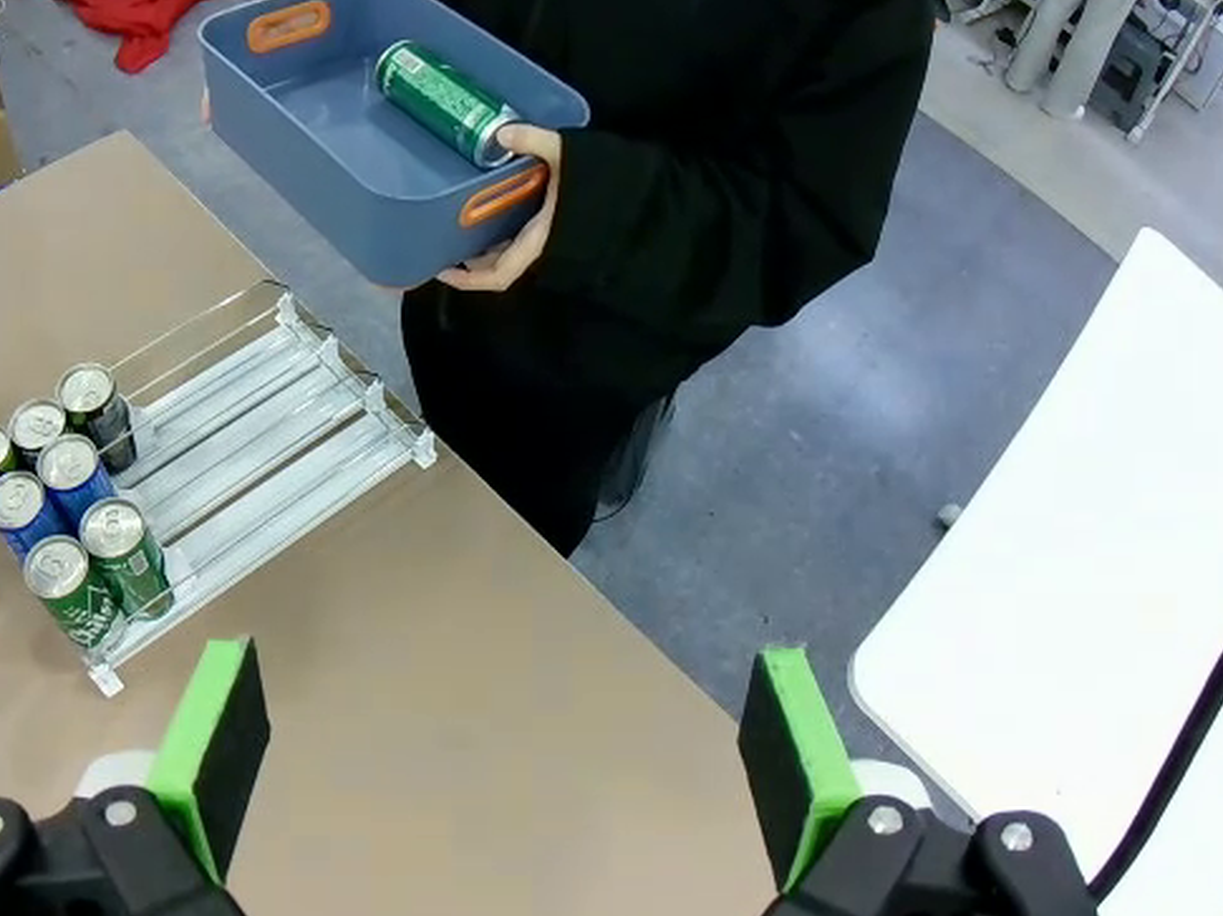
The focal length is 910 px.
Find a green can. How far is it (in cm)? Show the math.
Location: (442, 102)
Endpoints: (426, 130), (467, 76)
Size in the image = sqrt((467 - 426)^2 + (130 - 76)^2) = 68 px
Actual size: about 5.5 cm
Depth = focal length * actual size / size in the image = 910 * 5.5 / 68 = 73.6 cm
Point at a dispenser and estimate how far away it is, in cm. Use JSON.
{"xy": [271, 447], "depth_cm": 85.8}
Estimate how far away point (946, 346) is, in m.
2.261
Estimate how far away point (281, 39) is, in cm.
71.6
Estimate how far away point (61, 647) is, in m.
0.725
